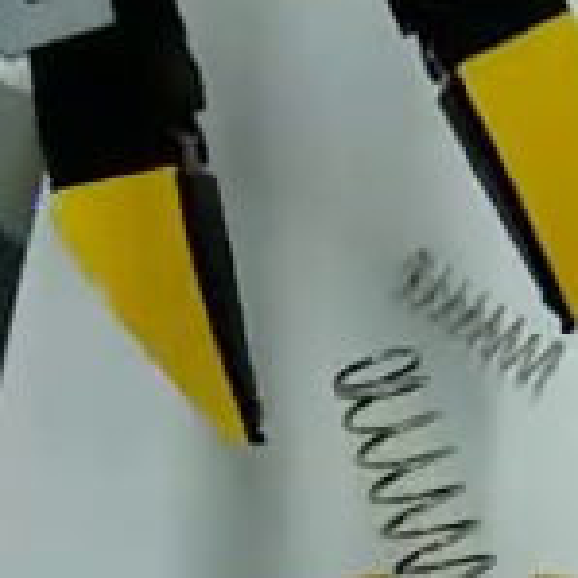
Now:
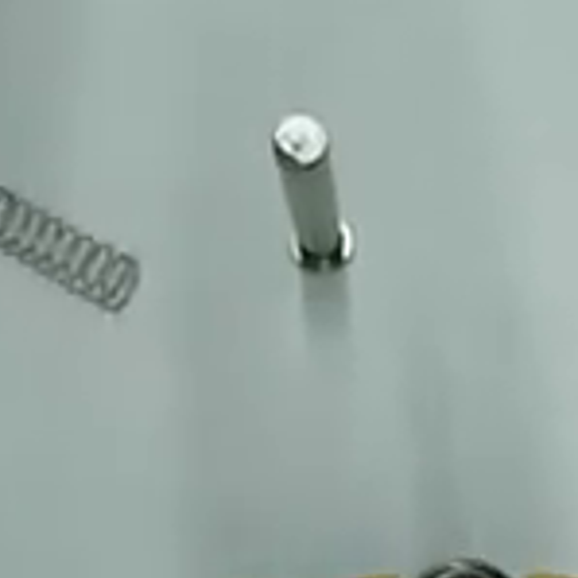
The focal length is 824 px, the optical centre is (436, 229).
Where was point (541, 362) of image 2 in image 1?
out of view
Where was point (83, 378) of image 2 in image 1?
[484, 429]
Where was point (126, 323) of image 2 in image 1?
[528, 383]
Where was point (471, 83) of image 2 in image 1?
out of view
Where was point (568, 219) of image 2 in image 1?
out of view
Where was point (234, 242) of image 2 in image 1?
out of view
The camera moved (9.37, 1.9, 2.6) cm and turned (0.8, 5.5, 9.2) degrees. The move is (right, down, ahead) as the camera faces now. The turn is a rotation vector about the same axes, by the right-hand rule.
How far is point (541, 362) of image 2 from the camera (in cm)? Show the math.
Same point in image 1: out of view, so can't triangulate
Depth ≈ 20.9 cm
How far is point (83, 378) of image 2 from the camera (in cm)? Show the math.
Same point in image 1: (484, 429)
Lens distortion: too large to triangulate
Depth ≈ 20.0 cm
